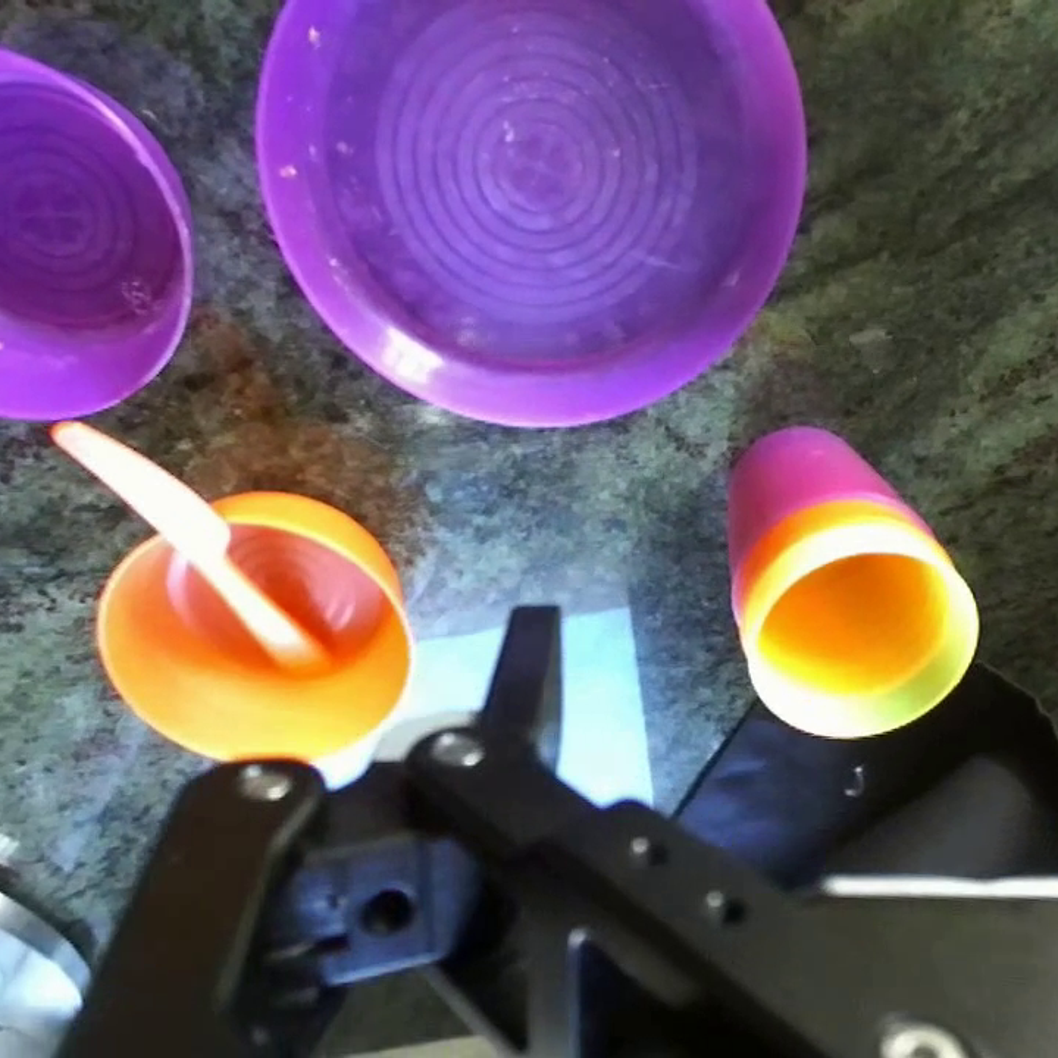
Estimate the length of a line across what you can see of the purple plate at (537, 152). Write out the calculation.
Physical span ≈ 18.4 cm
Edges: (269, 213), (798, 213)
Span in pixels = 798 - 269 = 529 px
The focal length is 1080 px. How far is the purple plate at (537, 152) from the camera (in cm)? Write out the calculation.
Depth = focal length × physical span / span in pixels = 1080 × 18.4 / 529 = 37.6 cm
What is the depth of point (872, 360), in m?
0.434
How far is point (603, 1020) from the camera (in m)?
0.103
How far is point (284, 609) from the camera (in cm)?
46.5
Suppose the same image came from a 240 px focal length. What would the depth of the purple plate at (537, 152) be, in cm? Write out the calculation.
Depth = focal length × physical span / span in pixels = 240 × 18.4 / 529 = 8.3 cm
